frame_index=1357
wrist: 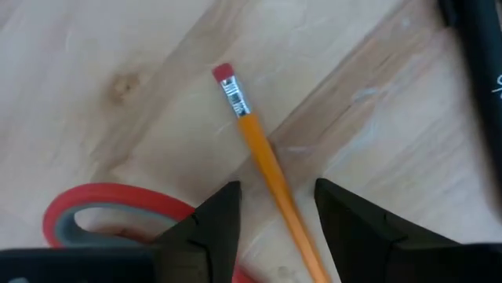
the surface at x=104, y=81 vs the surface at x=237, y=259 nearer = the surface at x=104, y=81
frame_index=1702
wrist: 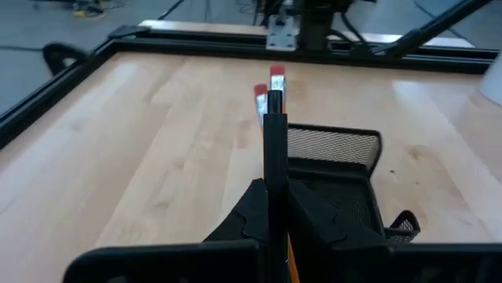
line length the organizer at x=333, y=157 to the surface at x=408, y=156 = 99 millimeters
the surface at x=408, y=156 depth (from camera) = 281 millimeters
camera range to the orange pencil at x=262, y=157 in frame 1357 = 87 millimeters
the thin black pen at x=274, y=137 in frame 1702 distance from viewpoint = 97 millimeters
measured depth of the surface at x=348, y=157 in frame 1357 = 89 millimeters
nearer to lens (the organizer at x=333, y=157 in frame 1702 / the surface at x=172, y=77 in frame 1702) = the organizer at x=333, y=157 in frame 1702
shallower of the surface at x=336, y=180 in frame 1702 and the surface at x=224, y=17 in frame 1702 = the surface at x=336, y=180 in frame 1702
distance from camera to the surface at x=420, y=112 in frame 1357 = 84 millimeters
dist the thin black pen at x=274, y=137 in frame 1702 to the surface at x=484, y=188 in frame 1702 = 274 millimeters
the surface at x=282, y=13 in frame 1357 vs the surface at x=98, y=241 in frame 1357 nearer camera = the surface at x=282, y=13 in frame 1357
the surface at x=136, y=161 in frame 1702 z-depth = 265 millimeters
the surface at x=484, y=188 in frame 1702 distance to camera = 250 millimeters
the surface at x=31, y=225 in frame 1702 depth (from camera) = 211 millimeters
